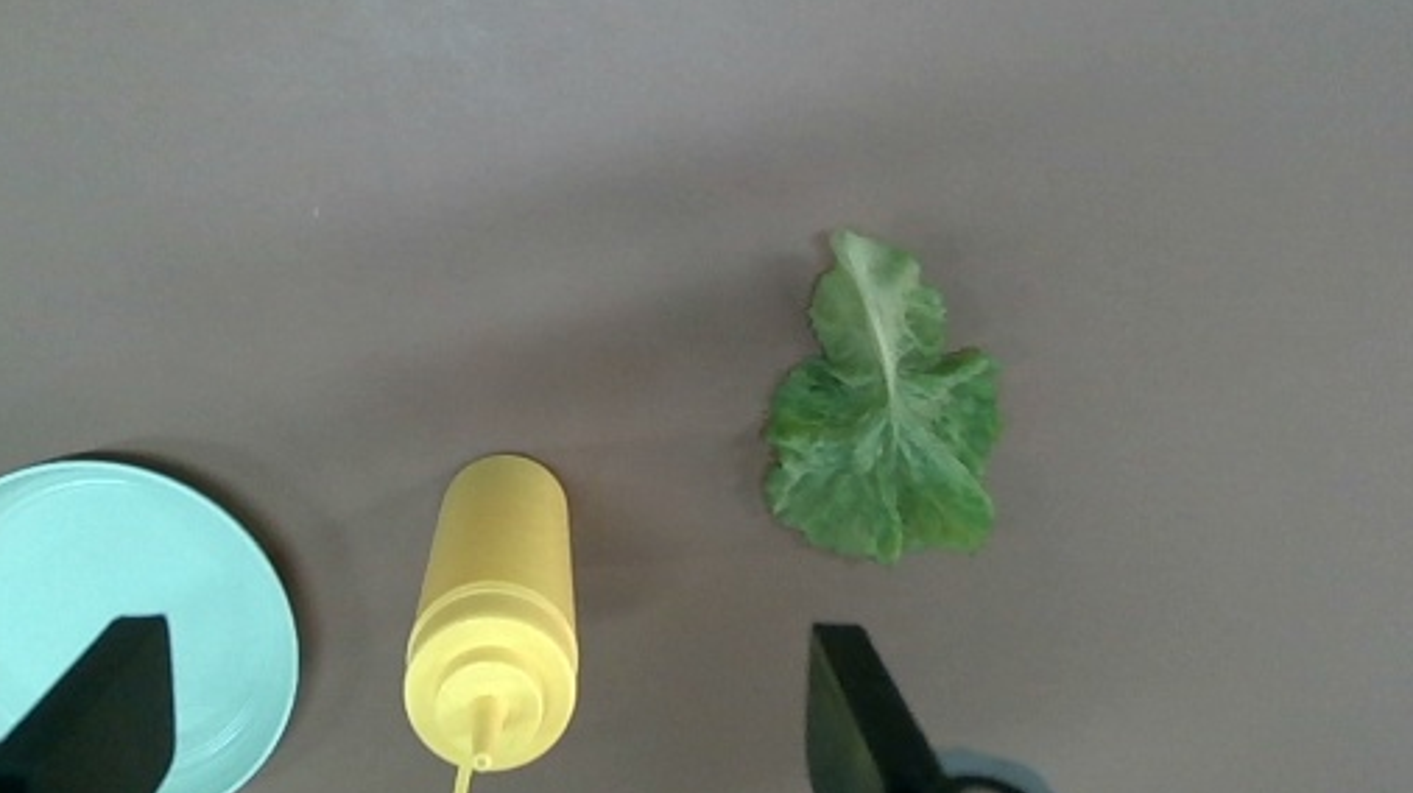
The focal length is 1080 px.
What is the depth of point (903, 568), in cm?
55.2
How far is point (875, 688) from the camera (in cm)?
12.8
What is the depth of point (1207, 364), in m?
0.532
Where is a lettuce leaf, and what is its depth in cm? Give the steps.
Pixel: (886, 420)
Edge pixels: (848, 554), (941, 303)
Apparent span = √((941 − 848)² + (554 − 303)²) = 268 px
True span ≈ 13.6 cm
Distance from the camera = focal length × true span ÷ apparent span = 1080 × 13.6 ÷ 268 = 54.8 cm
